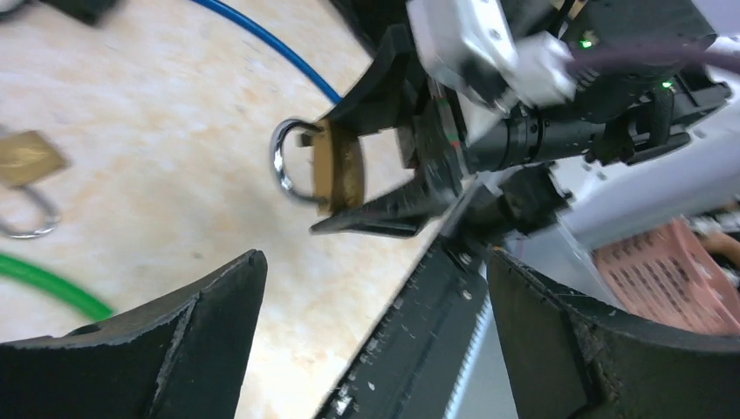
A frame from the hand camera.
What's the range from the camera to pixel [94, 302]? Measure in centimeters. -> About 24.8 cm
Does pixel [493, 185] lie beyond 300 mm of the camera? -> Yep
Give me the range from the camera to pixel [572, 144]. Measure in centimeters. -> About 24.6 cm
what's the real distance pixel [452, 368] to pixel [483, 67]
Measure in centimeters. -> About 37.1 cm
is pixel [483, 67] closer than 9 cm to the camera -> Nope
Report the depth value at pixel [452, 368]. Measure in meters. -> About 0.433 m
